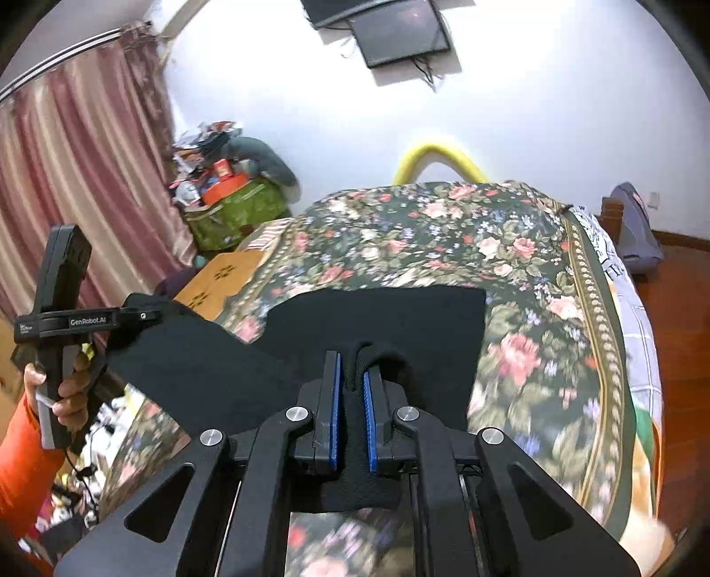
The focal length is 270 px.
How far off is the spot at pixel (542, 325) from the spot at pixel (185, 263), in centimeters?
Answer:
Roughly 193.8 cm in a straight line.
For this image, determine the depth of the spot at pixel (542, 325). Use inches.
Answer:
About 9.5 in.
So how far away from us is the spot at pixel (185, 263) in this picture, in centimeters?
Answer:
Close to 164.1 cm.
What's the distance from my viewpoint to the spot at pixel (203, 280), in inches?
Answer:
Its depth is about 33.7 in.
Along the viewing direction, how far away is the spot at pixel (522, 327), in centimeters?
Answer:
Estimated at 25.0 cm.
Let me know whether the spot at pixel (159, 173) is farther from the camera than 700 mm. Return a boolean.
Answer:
True
